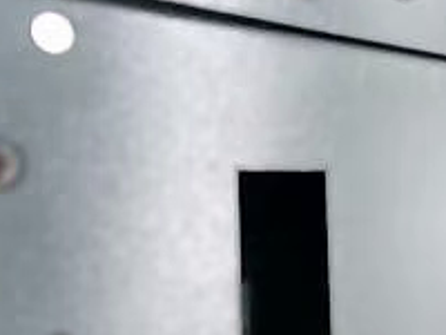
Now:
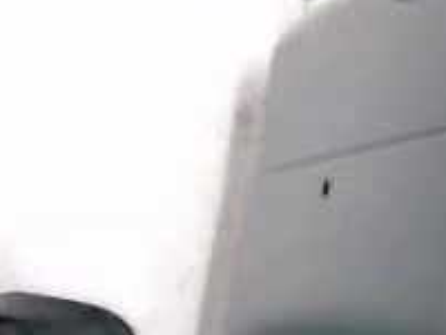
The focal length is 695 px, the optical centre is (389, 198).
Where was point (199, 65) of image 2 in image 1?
out of view
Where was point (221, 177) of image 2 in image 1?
out of view
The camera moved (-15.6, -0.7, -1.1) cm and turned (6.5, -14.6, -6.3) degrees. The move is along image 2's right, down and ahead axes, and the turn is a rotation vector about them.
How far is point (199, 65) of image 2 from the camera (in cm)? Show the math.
In image 1: out of view, so can't triangulate
Estimated depth ≈ 60.8 cm
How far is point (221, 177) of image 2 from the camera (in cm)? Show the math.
In image 1: out of view, so can't triangulate
Estimated depth ≈ 60.1 cm
